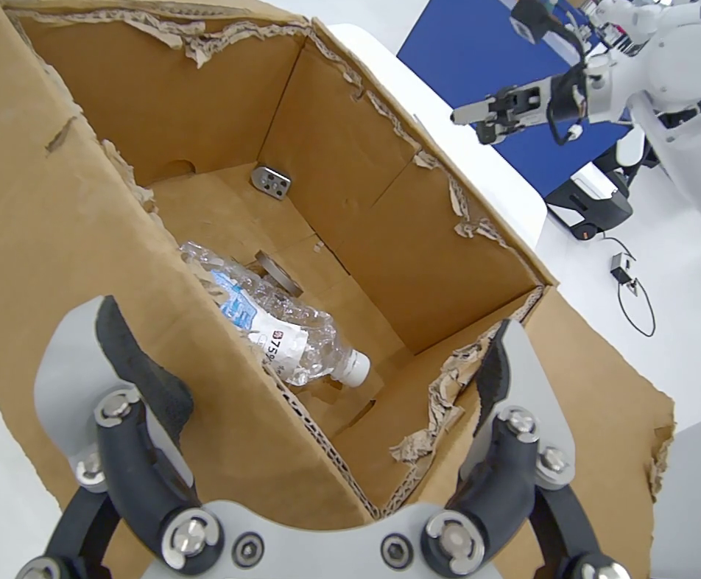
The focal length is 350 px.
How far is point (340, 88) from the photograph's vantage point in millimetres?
320

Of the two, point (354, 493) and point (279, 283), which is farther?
point (279, 283)

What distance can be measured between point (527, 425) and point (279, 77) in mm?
357

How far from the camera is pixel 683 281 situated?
10.769ft

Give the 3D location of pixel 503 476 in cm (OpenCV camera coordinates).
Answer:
(3.2, 3.9, 7.4)

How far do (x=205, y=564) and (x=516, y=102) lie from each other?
0.555 meters

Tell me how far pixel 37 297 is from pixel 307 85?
30.0 cm

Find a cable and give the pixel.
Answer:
(651, 311)

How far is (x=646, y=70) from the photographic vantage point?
38.3 centimetres

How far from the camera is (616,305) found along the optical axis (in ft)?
7.643

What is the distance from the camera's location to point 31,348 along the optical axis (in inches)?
5.02

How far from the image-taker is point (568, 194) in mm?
2375

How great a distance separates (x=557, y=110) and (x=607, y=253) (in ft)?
9.067

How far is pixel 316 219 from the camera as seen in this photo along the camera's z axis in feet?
1.288

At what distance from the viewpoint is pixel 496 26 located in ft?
3.093

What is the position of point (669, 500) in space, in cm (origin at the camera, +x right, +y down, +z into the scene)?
(32.5, 21.2, 34.5)

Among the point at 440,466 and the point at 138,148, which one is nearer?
the point at 440,466

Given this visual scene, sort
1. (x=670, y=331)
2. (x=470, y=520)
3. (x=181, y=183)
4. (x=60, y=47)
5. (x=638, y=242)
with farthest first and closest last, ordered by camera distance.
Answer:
(x=638, y=242) → (x=670, y=331) → (x=181, y=183) → (x=60, y=47) → (x=470, y=520)
